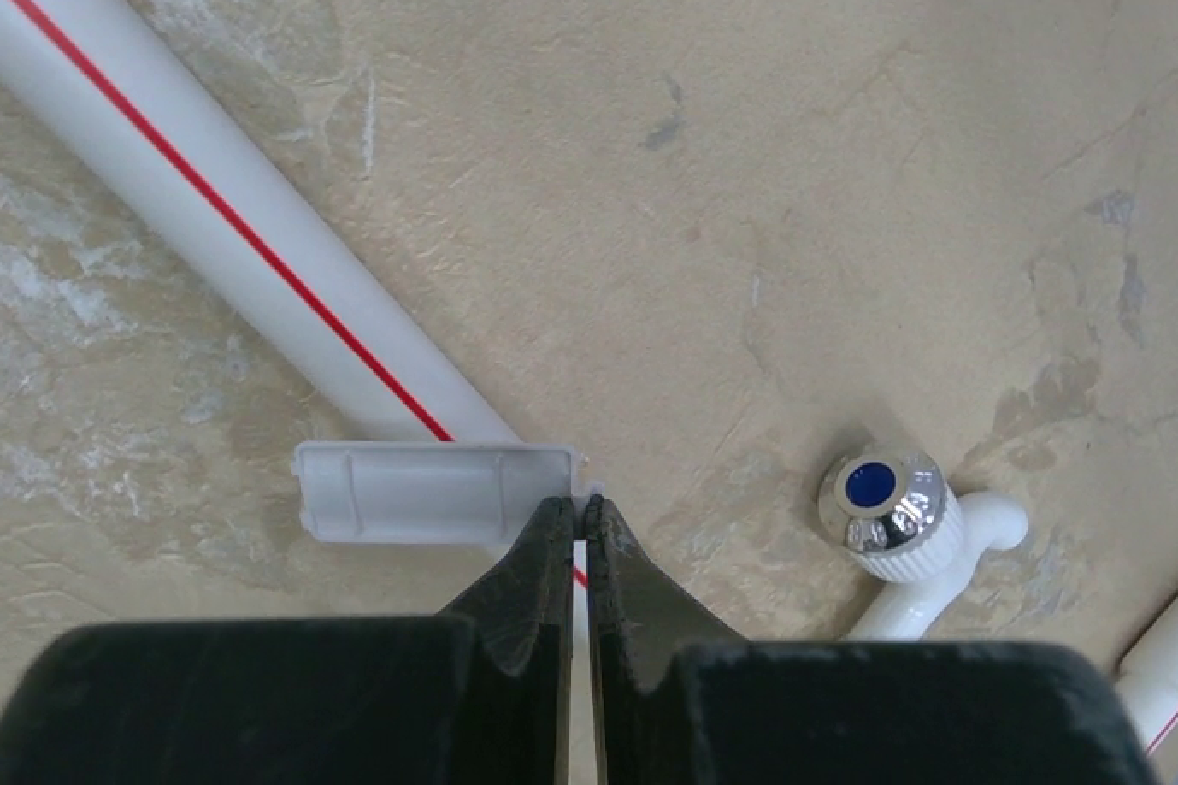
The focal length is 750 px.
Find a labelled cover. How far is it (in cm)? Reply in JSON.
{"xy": [388, 493], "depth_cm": 14.7}
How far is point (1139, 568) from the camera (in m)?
0.34
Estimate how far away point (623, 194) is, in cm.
19.2
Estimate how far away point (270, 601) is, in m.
0.18
